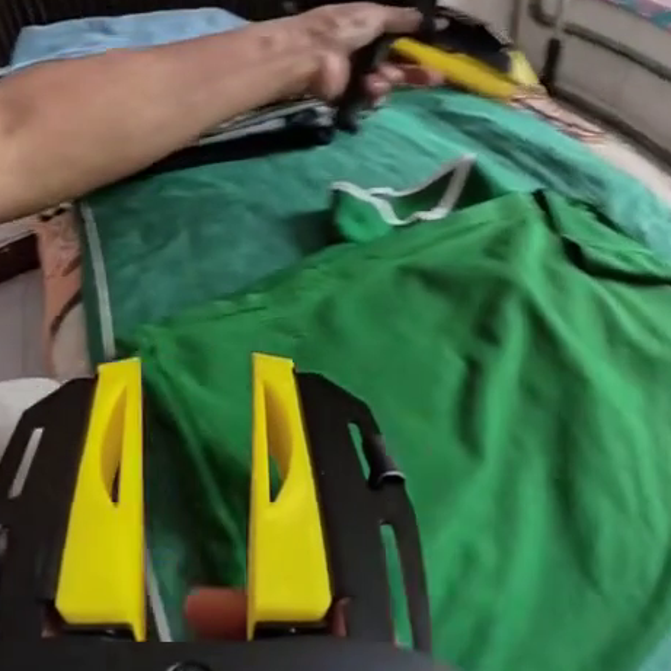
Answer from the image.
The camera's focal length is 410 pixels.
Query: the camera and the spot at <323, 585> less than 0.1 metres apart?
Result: yes
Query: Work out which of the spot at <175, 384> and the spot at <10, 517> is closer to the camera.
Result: the spot at <10, 517>
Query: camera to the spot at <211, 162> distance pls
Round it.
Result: roughly 0.48 metres
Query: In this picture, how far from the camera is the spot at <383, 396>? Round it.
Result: roughly 0.26 metres
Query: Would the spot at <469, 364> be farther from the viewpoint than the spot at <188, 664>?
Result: yes
